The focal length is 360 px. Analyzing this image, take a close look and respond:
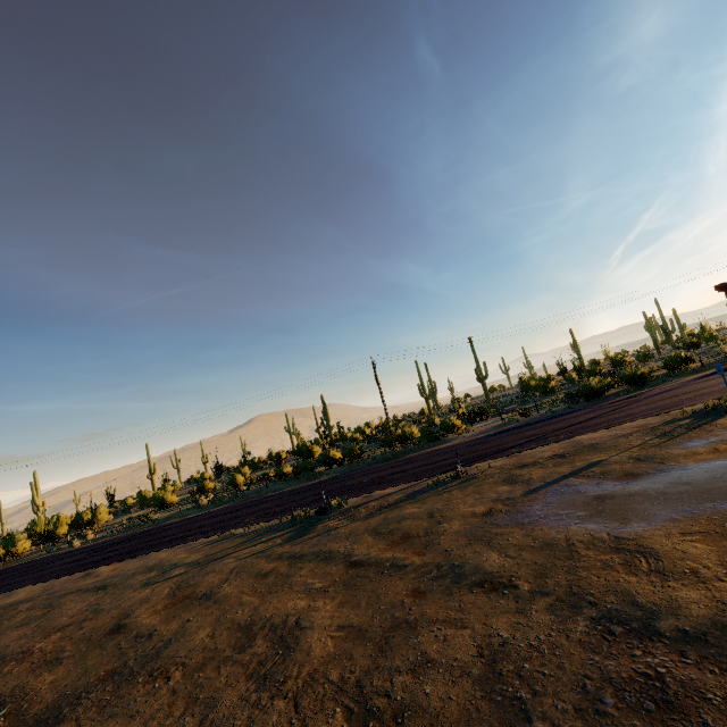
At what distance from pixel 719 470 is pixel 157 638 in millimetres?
15236

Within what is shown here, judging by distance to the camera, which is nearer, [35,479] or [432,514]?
[432,514]

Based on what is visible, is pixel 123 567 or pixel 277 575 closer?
pixel 277 575

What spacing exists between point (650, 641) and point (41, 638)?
16109 mm

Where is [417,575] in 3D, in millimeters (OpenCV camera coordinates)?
(1290, 5063, 8688)

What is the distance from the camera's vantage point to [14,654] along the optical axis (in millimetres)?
10656

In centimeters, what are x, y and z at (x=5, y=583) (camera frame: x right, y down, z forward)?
(-2089, 1281, 2119)

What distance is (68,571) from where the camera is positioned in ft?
63.4

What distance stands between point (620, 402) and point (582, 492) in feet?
53.0

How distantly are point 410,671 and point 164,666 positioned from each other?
18.8 feet

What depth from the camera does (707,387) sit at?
20188 millimetres

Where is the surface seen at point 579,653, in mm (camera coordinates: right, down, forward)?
(3011, 4039, 5059)

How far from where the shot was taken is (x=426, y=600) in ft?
24.7

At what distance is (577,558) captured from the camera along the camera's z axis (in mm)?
7426

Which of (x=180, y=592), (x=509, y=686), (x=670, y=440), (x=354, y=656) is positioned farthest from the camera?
(x=670, y=440)

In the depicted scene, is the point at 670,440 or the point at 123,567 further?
the point at 123,567

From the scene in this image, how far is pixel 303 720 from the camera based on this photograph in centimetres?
529

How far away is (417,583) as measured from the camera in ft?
27.2

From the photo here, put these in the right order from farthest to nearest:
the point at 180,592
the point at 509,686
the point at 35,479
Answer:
the point at 35,479 > the point at 180,592 > the point at 509,686

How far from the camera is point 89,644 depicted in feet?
32.9

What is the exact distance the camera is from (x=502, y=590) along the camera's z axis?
280 inches

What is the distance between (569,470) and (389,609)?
346 inches

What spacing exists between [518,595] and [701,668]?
2.80 meters
